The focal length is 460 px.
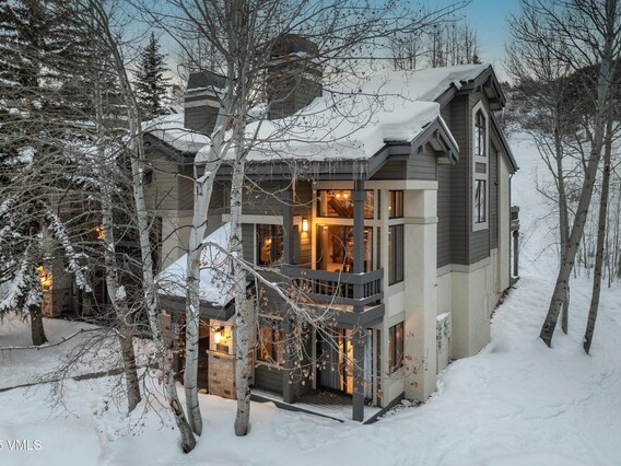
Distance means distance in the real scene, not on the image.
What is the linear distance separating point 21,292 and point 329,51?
11.9 meters

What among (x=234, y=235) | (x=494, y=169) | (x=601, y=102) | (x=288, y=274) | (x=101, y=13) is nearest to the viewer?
(x=101, y=13)

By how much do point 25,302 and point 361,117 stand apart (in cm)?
1145

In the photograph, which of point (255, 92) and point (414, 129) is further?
point (414, 129)

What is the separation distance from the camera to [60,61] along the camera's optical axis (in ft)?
26.5

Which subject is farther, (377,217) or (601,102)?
(601,102)

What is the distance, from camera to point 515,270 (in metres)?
20.9

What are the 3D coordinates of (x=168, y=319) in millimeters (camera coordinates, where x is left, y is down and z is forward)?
(4136, 2540, 13359)

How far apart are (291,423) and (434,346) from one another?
4.36 meters

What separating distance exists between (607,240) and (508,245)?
4.94 metres

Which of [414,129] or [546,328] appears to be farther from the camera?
[546,328]

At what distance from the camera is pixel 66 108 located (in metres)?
10.9

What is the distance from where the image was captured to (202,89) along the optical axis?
15613mm

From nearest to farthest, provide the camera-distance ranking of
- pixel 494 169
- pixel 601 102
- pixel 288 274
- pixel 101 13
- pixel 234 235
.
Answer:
pixel 101 13, pixel 234 235, pixel 288 274, pixel 601 102, pixel 494 169

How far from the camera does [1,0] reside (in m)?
13.7

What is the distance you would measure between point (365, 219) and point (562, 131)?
9.47 meters

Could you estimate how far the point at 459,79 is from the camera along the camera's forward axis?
13.1 metres

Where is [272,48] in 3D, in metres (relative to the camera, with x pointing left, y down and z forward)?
(0.63, -3.07, 7.61)

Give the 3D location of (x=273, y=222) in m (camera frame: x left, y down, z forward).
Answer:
(0.94, -0.27, 11.70)

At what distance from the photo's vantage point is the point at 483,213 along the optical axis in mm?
15239

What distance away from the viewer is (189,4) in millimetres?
6904

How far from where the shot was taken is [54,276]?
19298mm

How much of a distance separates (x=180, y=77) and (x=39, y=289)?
982 cm
